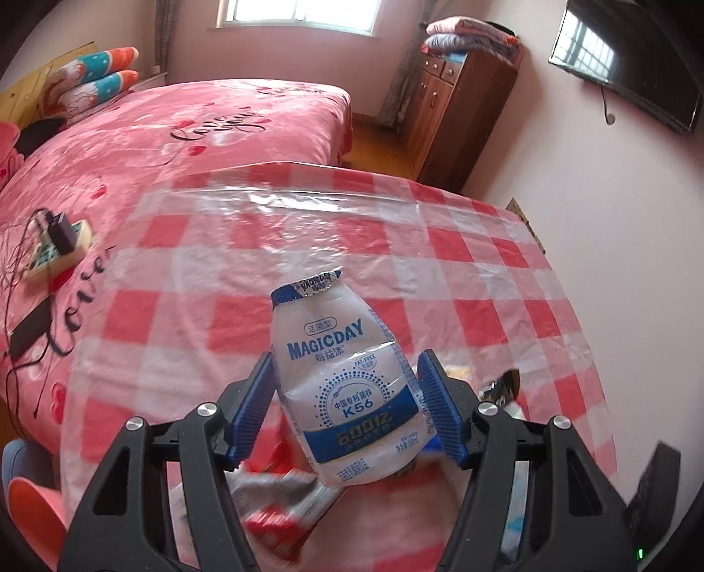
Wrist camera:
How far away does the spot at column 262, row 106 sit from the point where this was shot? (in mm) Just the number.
782
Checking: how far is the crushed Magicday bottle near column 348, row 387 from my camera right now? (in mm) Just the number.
99
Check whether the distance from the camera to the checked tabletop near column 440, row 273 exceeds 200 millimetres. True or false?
True.
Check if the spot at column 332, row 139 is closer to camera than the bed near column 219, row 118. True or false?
False.
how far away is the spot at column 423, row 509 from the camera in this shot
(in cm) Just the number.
14.0
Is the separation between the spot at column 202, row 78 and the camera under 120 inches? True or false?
True.
